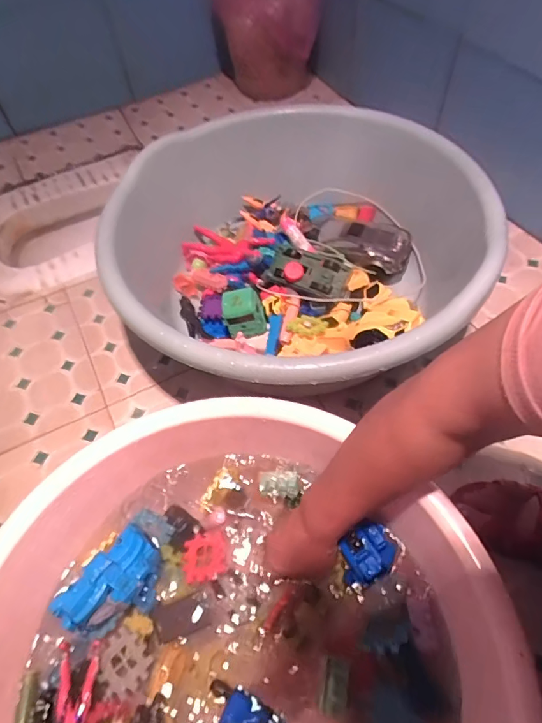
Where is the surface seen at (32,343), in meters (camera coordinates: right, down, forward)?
(-0.425, -0.031, 0.768)

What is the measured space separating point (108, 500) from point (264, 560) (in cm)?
19.3

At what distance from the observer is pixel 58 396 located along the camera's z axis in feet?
2.310

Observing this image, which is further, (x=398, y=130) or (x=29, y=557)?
(x=398, y=130)

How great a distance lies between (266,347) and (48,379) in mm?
371

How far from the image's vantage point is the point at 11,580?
1.391 feet

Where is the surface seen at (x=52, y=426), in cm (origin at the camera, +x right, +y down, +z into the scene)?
(-34.2, 10.2, 67.4)

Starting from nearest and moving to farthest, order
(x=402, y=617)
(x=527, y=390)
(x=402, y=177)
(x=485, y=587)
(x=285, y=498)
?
(x=527, y=390), (x=485, y=587), (x=402, y=617), (x=285, y=498), (x=402, y=177)

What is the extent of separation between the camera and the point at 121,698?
1.427 ft

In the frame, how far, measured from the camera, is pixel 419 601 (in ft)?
1.449

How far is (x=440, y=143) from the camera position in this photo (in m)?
0.727

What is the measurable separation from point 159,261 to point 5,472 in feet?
1.690

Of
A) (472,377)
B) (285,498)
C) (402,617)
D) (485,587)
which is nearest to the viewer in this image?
(472,377)

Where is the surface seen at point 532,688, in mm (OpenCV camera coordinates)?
(202, 252, 332)

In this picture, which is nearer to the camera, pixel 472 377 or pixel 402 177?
pixel 472 377

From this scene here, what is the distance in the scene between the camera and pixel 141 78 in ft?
4.350

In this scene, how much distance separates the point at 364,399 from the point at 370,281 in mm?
228

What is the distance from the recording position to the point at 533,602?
1.692 ft

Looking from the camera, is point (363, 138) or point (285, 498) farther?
point (363, 138)

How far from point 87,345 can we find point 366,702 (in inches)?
25.59

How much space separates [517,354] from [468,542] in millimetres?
225

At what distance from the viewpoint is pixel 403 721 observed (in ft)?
1.307

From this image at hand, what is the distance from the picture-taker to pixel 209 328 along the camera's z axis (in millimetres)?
751
